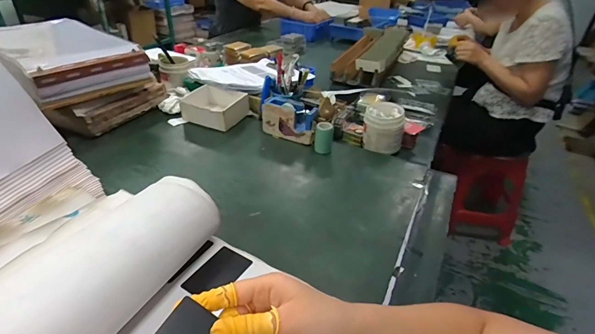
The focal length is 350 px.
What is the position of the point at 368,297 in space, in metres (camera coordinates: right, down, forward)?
(0.103, 0.190, 0.511)

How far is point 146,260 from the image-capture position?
1.306 ft

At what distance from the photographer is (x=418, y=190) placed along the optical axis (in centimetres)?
72.0

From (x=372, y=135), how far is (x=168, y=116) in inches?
20.96

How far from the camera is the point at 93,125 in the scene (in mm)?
805

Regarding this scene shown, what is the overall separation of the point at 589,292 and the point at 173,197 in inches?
69.09

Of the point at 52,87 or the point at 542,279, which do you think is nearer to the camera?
the point at 52,87

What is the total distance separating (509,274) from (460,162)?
52.3 cm

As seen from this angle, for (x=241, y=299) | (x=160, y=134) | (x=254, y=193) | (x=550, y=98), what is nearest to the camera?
(x=241, y=299)

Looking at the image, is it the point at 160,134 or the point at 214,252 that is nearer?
the point at 214,252

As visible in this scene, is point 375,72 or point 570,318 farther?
point 570,318

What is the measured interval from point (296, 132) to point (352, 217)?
0.284 metres

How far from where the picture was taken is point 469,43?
3.938ft

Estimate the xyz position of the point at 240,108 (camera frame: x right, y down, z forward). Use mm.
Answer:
(-147, -150, 907)

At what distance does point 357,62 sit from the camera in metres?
1.160

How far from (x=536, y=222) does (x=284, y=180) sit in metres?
1.660

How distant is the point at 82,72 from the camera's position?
30.67 inches

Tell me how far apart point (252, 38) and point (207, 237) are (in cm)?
146.3

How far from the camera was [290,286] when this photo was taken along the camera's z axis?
12.17 inches

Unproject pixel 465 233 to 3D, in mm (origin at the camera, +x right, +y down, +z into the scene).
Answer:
(796, 314, 1669)

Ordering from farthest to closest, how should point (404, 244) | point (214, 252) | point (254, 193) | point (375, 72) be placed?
point (375, 72), point (254, 193), point (404, 244), point (214, 252)

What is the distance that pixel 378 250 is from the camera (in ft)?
1.908

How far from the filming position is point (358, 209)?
655 mm
